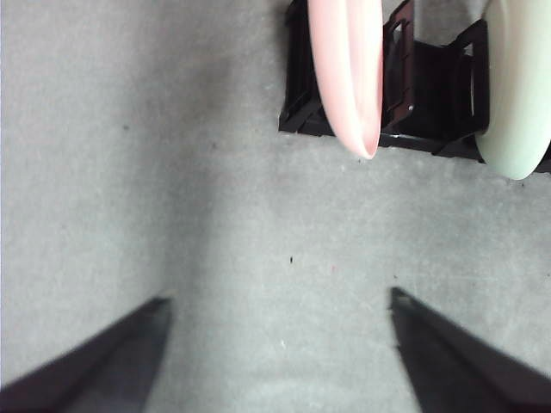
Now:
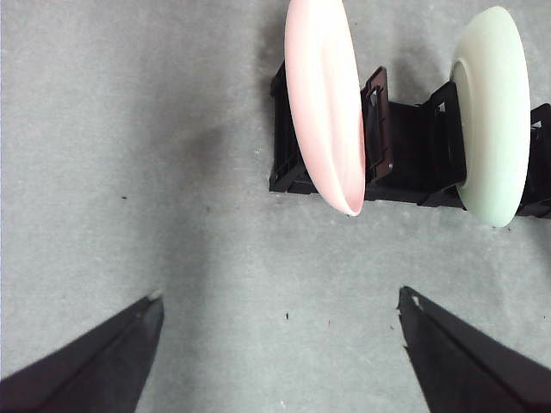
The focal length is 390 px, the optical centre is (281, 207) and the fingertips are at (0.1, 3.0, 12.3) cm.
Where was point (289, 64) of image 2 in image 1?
out of view
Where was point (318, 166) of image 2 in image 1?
[335, 103]
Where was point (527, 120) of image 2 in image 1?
out of view
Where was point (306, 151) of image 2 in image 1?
[323, 85]
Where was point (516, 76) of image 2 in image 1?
out of view
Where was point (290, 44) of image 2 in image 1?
out of view
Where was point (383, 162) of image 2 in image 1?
[402, 104]
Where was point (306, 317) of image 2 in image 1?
[311, 261]
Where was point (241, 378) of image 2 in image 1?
[243, 317]
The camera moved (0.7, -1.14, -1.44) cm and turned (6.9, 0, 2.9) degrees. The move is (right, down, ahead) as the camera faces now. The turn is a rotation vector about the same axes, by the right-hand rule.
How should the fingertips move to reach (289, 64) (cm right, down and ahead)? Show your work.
Same point in image 1: out of view, so can't triangulate
Estimated depth ~ 25.8 cm
Right of the camera = (x - centre x) * depth / focal length = (289 - 281) * 25.8 / 390 = 0.5 cm
Down from the camera = (y - centre y) * depth / focal length = (64 - 207) * 25.8 / 390 = -9.5 cm
Offset = (right, down, depth) - fingertips = (0.5, -9.5, 25.8) - (0.1, 3.0, 12.3) = (0.4, -12.5, 13.5) cm
Between the fingers? no
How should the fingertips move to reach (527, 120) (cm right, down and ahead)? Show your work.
Same point in image 1: out of view, so can't triangulate
Estimated depth ~ 28.1 cm
Right of the camera ~ 17.5 cm
Down from the camera ~ -6.2 cm
Offset = (right, down, depth) - fingertips = (17.5, -6.2, 28.1) - (0.1, 3.0, 12.3) = (17.4, -9.2, 15.8) cm
Between the fingers? no
